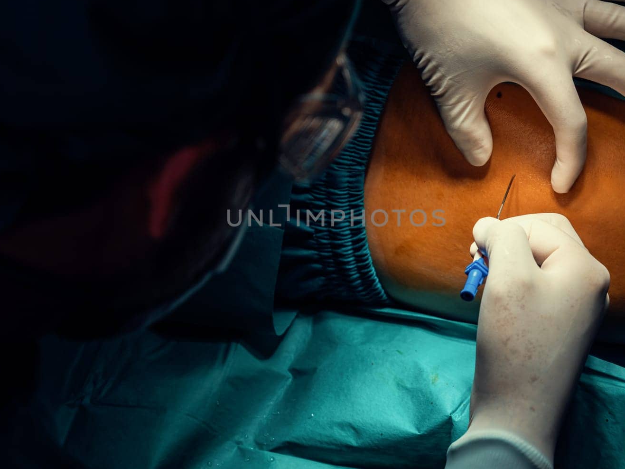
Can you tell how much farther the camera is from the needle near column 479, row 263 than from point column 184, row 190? 12.4 cm
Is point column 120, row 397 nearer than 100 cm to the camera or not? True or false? true
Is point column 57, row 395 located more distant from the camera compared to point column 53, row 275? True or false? true
